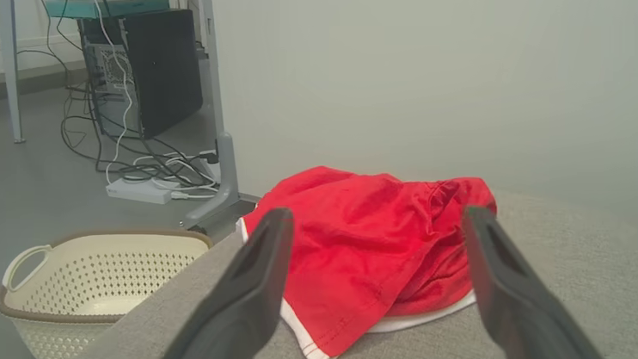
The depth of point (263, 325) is 3.2 inches.
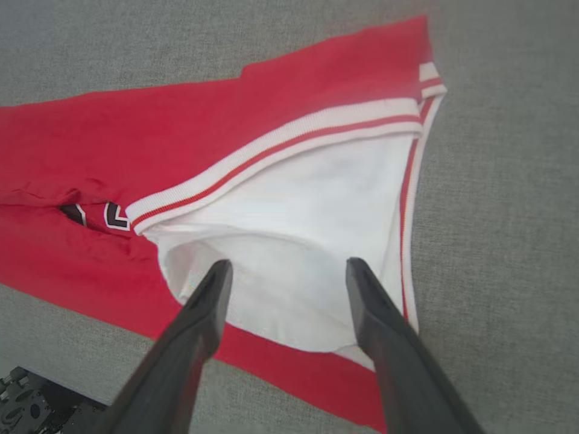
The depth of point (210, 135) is 6.5 inches.
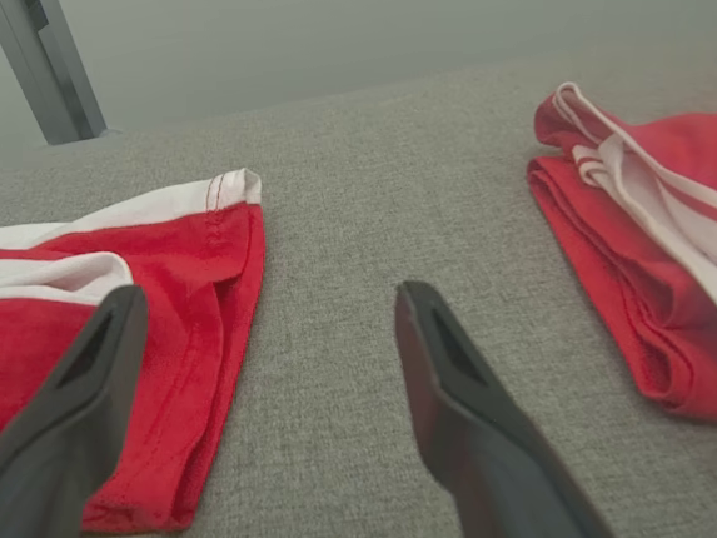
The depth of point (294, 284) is 8.6 inches.
